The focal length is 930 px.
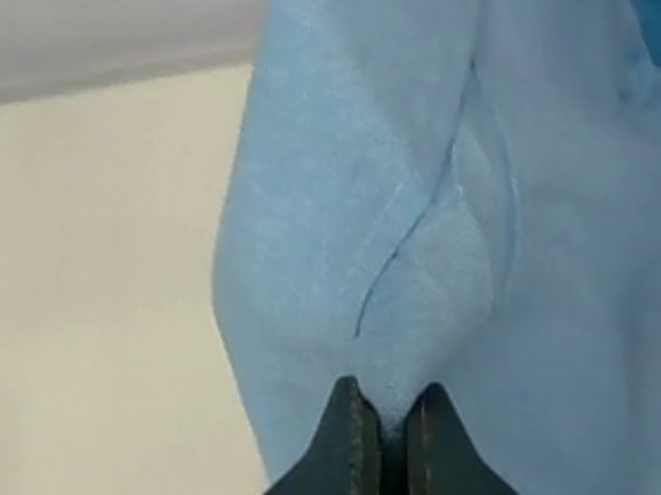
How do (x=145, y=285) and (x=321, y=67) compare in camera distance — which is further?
(x=145, y=285)

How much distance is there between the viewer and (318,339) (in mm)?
158

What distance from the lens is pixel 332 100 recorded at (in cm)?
16.2

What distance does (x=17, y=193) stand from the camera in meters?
0.784

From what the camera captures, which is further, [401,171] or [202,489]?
[202,489]

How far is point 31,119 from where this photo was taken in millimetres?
818

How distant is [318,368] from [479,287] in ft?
0.102

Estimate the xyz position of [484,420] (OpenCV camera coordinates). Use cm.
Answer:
(2.6, 2.9, 15.6)

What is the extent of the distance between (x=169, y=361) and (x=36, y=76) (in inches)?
11.90

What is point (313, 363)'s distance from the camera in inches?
6.27

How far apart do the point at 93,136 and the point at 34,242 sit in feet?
0.340

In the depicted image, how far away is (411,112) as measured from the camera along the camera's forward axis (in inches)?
6.28

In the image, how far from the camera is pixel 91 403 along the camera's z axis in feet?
2.242

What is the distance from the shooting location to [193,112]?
78.4cm

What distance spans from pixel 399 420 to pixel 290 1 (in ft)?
0.270

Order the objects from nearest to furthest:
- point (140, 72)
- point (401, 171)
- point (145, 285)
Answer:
point (401, 171)
point (145, 285)
point (140, 72)

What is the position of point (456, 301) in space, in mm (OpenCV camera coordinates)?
(20, 9, 146)
